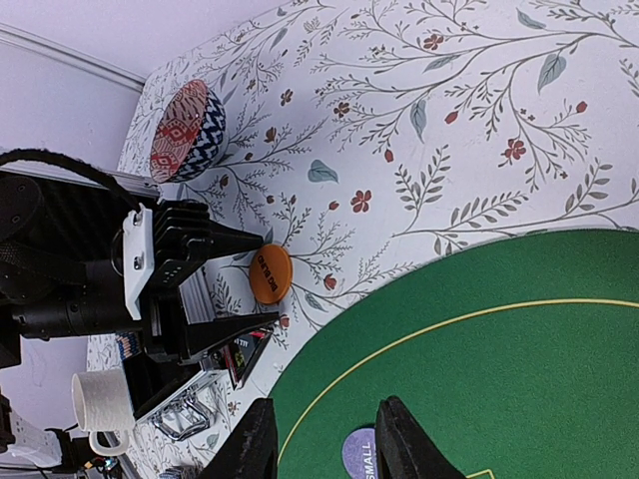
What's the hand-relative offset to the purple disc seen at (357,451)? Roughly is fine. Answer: Right: 2 cm, then down: 12 cm, then forward: 5 cm.
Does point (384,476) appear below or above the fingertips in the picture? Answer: Below.
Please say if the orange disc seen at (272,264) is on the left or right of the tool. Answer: Left.
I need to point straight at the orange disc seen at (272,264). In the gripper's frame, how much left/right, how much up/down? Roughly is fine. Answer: Left: 4 cm, then down: 5 cm.
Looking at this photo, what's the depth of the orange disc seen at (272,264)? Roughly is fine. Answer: 28 cm.
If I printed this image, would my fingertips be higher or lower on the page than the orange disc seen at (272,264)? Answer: Lower.
